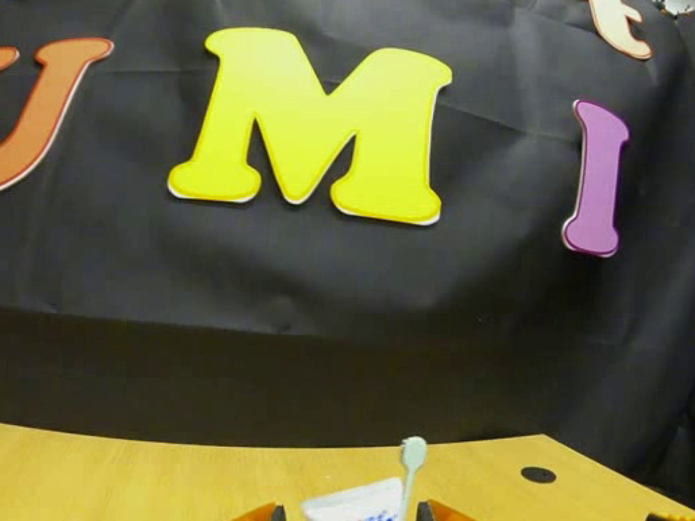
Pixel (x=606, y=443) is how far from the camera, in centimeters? 65.2 cm
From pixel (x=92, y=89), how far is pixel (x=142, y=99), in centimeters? 7.4 cm
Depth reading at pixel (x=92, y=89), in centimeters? 44.0 cm
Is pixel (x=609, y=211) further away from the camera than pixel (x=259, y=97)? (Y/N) Y
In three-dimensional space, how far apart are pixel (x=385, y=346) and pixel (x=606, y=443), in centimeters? 54.0 cm
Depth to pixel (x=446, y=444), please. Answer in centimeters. 56.6 cm
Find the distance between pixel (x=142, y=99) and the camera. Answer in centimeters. 46.3 cm
